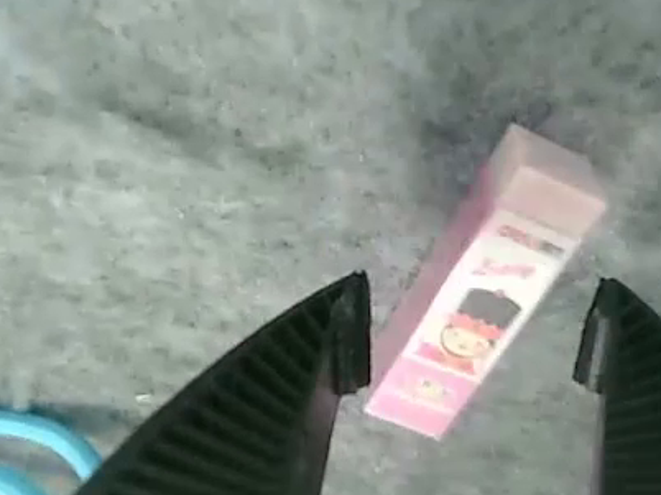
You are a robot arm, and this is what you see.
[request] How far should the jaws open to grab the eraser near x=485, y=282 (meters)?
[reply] 0.022 m
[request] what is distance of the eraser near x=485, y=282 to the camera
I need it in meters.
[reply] 0.123 m
